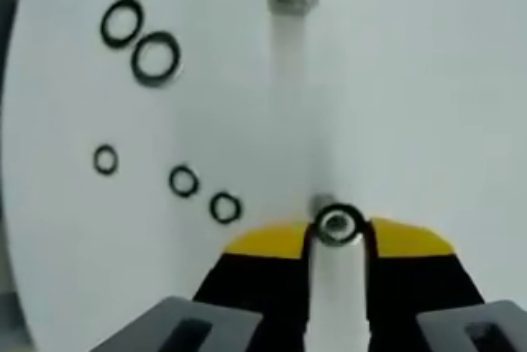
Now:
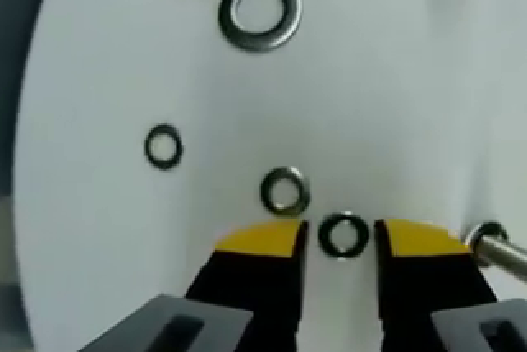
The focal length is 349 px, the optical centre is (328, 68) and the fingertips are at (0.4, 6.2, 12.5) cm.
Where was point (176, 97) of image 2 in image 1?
[109, 124]
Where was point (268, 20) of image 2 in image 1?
[163, 66]
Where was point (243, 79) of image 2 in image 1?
[152, 108]
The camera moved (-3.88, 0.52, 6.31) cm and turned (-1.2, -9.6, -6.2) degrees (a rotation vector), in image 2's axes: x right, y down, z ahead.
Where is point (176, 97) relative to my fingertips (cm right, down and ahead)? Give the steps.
Same point in image 1: (109, 124)
Lens distortion: too large to triangulate
Estimated depth ≈ 13.2 cm
Right of the camera ≈ -6.2 cm
Down from the camera ≈ 1.2 cm
Offset = (right, down, depth) − fingertips = (-6.2, 1.2, 13.2) − (0.4, 6.2, 12.5) = (-6.6, -5.0, 0.7) cm
Between the fingers? no
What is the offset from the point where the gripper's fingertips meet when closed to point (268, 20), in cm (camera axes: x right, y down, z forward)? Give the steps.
Same point in image 1: (163, 66)
Lens distortion: too large to triangulate
Estimated depth ≈ 14.0 cm
Right of the camera = (x − centre x) × depth / focal length = (268 − 328) × 14.0 / 349 = -2.4 cm
Down from the camera = (y − centre y) × depth / focal length = (20 − 68) × 14.0 / 349 = -1.9 cm
Offset = (right, down, depth) − fingertips = (-2.4, -1.9, 14.0) − (0.4, 6.2, 12.5) = (-2.8, -8.1, 1.5) cm
Between the fingers? no
